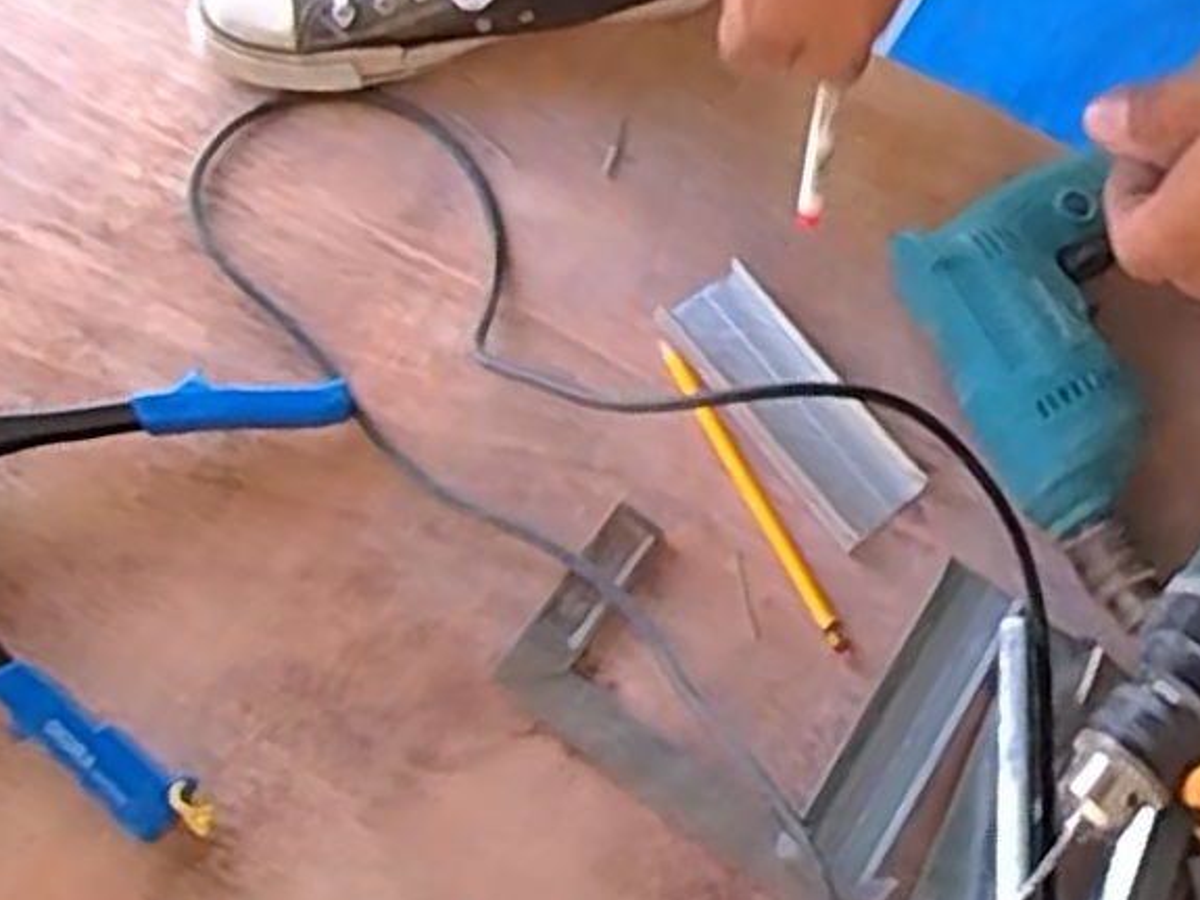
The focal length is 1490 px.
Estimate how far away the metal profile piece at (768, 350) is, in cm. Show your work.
Edges: (698, 289), (891, 520)
True span ≈ 14.9 cm
Span in pixels = √((891 − 698)² + (520 − 289)²) = 301 px
Depth = focal length × true span / span in pixels = 1490 × 14.9 / 301 = 73.8 cm
